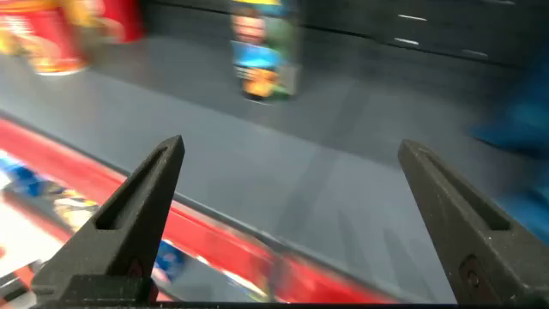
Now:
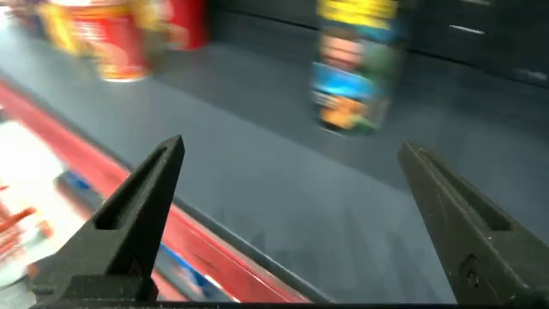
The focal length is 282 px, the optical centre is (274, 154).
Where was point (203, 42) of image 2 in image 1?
[140, 35]
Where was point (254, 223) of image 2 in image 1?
[187, 178]
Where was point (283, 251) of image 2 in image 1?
[212, 195]
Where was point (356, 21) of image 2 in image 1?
[255, 0]
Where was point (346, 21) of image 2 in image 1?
[246, 1]
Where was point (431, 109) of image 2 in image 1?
[341, 78]
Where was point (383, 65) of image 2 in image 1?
[284, 36]
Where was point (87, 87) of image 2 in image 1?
[21, 82]
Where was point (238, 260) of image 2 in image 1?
[174, 208]
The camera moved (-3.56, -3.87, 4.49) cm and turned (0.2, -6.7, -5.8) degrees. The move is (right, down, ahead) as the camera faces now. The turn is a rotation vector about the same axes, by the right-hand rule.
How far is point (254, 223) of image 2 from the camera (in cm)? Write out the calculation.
Match in image 1: (187, 178)
Lens distortion: small
Without the rotation = (187, 178) rotated by (-0.2, 6.7, 5.8) degrees = (220, 171)
Disparity in y = 171 − 223 = -52 px
Pixels from centre = 171 − 154 = 17 px
Depth = (focal length × move down − pixels from centre × move ahead) ÷ disparity = (282 × (-3.87) − 17 × 4.49) ÷ (-52) = (-1091.34 − 76.33) ÷ (-52) = -1167.67 ÷ (-52) = 22.5 cm
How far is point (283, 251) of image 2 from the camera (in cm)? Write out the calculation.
Match in image 1: (212, 195)
Lens distortion: small
Without the rotation = (212, 195) rotated by (-0.2, 6.7, 5.8) degrees = (242, 190)
Disparity in y = 190 − 251 = -61 px
Pixels from centre = 190 − 154 = 36 px
Depth = (focal length × move down − pixels from centre × move ahead) ÷ disparity = (282 × (-3.87) − 36 × 4.49) ÷ (-61) = (-1091.34 − 161.64) ÷ (-61) = -1252.98 ÷ (-61) = 20.5 cm
